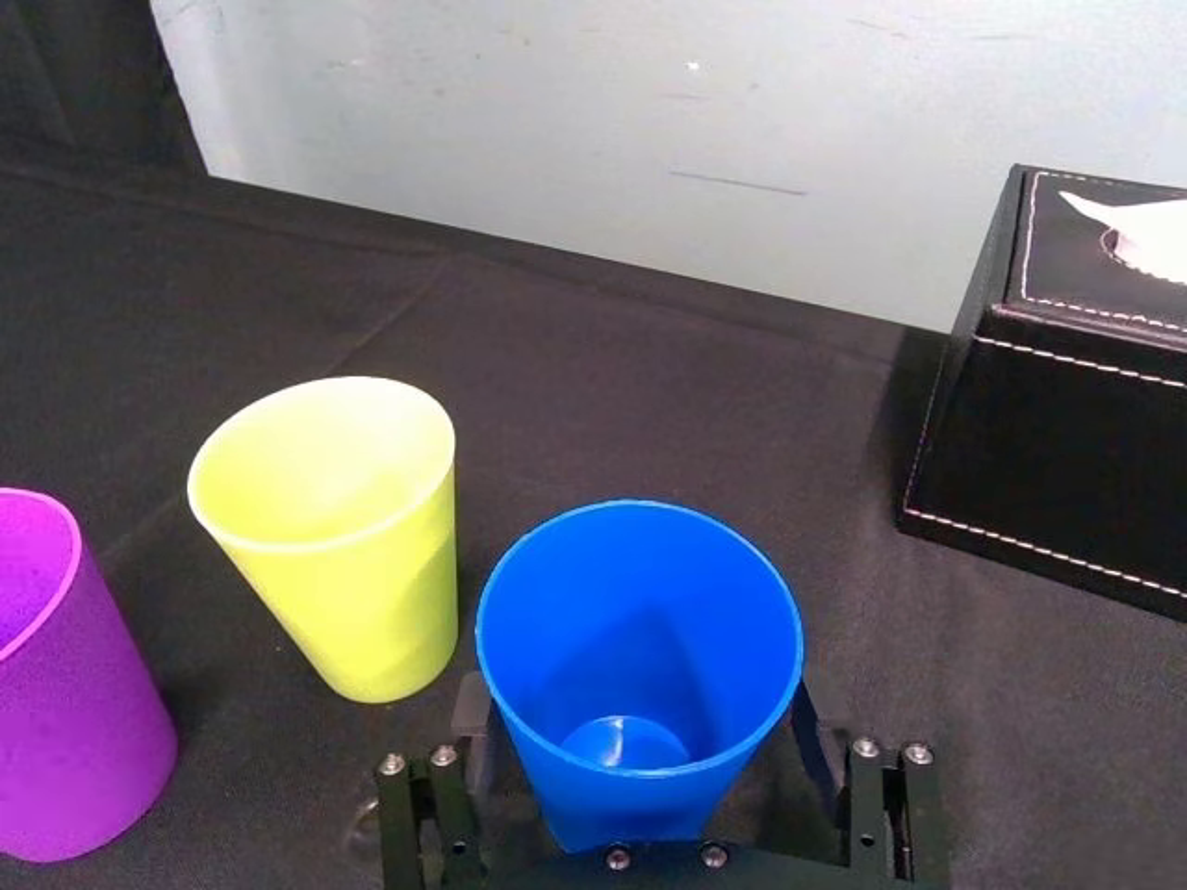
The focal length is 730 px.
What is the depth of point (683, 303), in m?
0.391
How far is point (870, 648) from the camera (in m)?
0.236
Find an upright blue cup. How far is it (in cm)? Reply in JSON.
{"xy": [640, 633], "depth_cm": 18.2}
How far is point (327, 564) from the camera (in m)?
0.162
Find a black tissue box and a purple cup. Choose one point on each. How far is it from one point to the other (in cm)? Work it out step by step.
Black tissue box: pixel (1067, 397), depth ~ 21.2 cm
Purple cup: pixel (47, 688), depth ~ 14.8 cm
Difference across the image ~ 25.8 cm
Depth difference = 21.2 - 14.8 = 6.4 cm
Total distance = sqrt(difference across the image**2 + depth difference**2) = sqrt(25.8**2 + 6.4**2) = 26.6 cm
